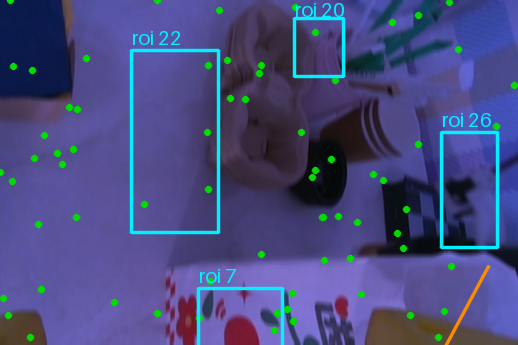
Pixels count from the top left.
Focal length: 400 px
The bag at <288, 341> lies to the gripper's right.
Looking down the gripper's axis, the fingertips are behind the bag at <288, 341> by 117 mm.
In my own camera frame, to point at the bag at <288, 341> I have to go down.
